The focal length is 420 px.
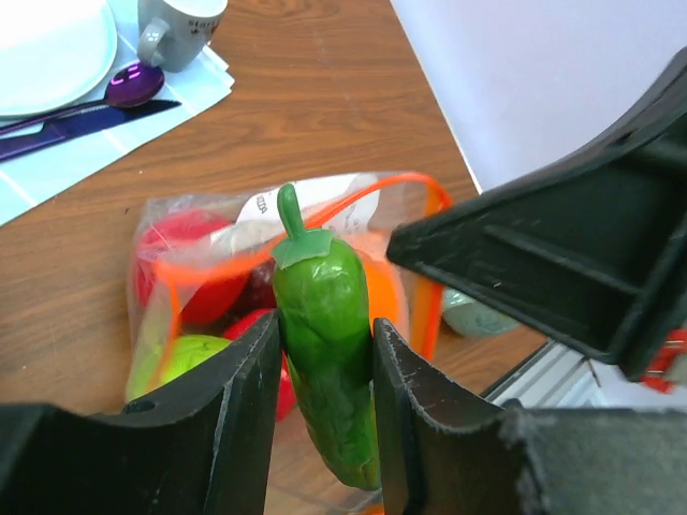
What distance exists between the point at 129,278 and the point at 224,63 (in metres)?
0.259

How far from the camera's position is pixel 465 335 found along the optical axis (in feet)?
1.616

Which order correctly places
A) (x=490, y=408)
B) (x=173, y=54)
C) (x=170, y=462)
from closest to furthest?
(x=170, y=462) < (x=490, y=408) < (x=173, y=54)

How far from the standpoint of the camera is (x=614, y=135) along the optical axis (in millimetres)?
129

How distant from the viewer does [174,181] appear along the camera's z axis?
37.8 centimetres

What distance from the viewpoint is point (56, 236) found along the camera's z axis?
12.32 inches

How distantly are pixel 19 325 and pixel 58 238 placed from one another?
0.068 metres

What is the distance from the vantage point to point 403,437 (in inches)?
2.88

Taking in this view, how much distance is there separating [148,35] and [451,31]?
500 millimetres

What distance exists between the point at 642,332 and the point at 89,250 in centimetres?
35.3

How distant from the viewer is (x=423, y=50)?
0.697m

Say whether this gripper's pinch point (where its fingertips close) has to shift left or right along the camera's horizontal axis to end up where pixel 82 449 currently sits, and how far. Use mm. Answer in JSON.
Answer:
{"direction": "left", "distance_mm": 18}

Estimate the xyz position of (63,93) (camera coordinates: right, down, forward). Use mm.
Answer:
(-235, -137, 339)

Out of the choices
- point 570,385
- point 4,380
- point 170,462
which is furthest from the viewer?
point 570,385

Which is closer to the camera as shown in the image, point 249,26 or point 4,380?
point 4,380

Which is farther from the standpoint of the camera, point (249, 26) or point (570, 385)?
point (570, 385)

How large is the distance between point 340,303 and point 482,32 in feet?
2.137

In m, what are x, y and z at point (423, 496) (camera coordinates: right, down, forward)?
(0.011, 0.035, 0.062)

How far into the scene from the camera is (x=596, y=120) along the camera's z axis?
551 millimetres

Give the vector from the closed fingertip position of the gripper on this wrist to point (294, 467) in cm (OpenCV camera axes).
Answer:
(-4.0, 15.2, 20.7)

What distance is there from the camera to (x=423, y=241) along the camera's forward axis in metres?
0.150

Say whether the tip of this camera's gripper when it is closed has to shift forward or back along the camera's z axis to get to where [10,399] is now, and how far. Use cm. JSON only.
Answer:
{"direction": "forward", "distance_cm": 12.1}

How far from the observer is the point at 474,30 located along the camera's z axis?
25.13 inches

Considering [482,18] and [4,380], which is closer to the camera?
[4,380]

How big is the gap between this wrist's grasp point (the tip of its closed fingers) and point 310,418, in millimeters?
34

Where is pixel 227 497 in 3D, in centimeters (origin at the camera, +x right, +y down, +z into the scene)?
(-2.3, 4.4, 7.7)

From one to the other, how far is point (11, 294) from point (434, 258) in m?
0.300
